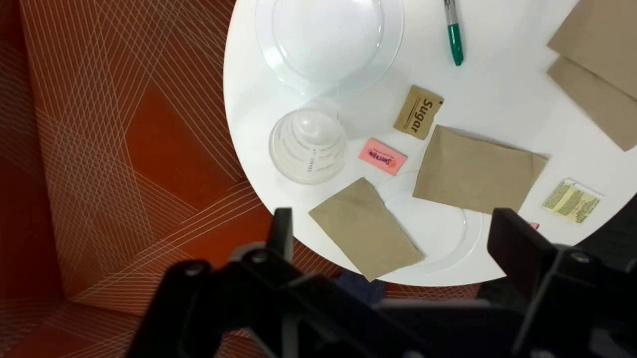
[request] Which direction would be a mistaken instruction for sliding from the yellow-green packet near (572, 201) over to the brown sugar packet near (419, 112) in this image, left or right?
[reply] right
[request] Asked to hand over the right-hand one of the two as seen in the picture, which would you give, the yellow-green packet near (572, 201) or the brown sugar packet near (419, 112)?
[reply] the yellow-green packet
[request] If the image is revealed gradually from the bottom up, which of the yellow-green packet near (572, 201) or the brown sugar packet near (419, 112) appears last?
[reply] the brown sugar packet
